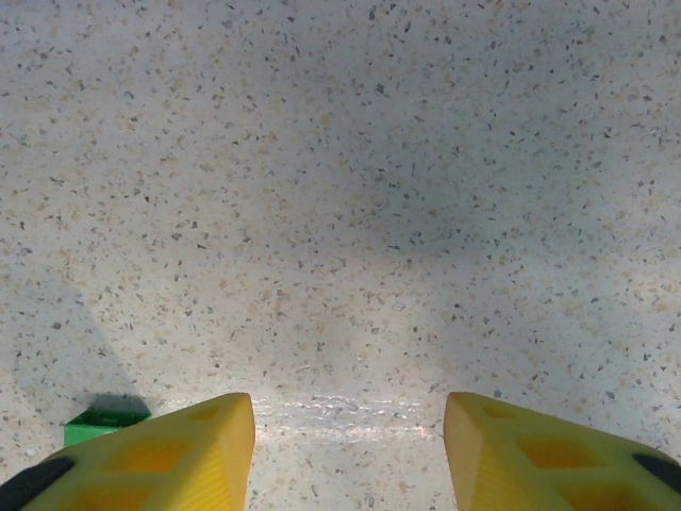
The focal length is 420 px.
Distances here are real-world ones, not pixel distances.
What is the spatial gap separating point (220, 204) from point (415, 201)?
3.37 inches

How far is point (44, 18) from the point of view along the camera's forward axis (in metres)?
0.181

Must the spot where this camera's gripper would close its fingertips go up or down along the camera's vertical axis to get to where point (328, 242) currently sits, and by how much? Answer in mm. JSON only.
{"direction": "up", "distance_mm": 42}

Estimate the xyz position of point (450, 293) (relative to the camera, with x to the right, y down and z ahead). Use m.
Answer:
(0.048, 0.015, 0.184)

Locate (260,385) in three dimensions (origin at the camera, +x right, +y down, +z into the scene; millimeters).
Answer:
(-37, 57, 190)

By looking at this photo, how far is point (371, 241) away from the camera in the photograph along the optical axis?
7.22 inches

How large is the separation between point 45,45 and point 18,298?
114 mm

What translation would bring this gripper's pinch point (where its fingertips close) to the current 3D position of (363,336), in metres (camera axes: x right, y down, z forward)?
(0.008, 0.000, 0.094)

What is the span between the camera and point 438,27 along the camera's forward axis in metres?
0.176

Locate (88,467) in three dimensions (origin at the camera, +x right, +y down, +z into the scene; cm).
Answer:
(-3.7, 3.1, 6.1)

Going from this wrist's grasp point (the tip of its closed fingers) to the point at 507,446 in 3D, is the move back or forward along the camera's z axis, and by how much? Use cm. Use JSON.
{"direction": "back", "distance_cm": 2.7}

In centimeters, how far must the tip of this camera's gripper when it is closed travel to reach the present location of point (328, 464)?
11.5

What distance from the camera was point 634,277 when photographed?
18.1 cm

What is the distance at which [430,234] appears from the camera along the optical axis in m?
0.182

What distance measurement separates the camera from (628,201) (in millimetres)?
179

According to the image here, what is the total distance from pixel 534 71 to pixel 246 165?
13.0 cm

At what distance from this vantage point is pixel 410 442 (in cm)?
18.9

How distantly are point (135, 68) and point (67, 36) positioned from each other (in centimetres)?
3.3

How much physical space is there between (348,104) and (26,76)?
0.471 feet

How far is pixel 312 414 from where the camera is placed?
0.190m

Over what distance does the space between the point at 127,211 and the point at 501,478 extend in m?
0.181

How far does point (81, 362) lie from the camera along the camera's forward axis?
0.628 feet
